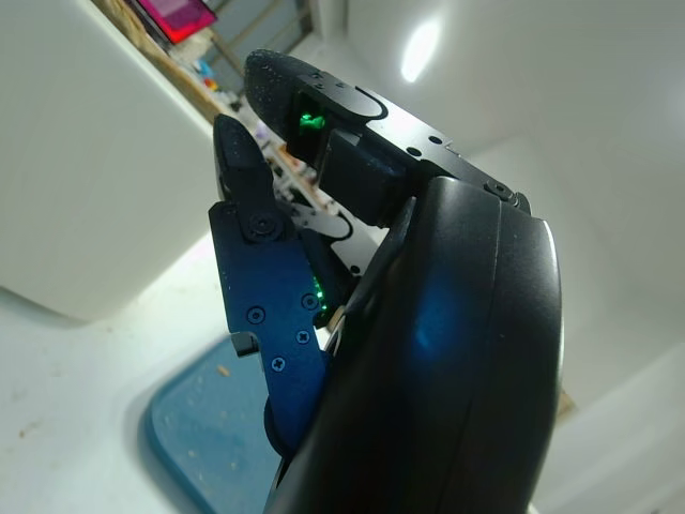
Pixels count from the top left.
Which is further off, the surface at (16, 192) or the surface at (201, 267)? The surface at (201, 267) is the more distant one.
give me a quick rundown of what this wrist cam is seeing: A dark robotic hand with jointed fingers and small green lights fills the middle of the view, seen at a tilt. Below it is a white surface with a blue, rounded-corner item and a few small crumbs or specks, and a large smooth white object sits to the left. A cluttered shelf or bench and a bright ceiling light show in the background.
How far does the tray near (203, 427) sit from the surface at (44, 313)? Answer in metres. Roughly is fine. I get 0.13 m.
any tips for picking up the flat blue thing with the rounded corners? Grip it by an edge and keep it level while lifting, since there are small bits on it that could slide off.
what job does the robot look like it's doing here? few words Unclear, no object clearly being handled
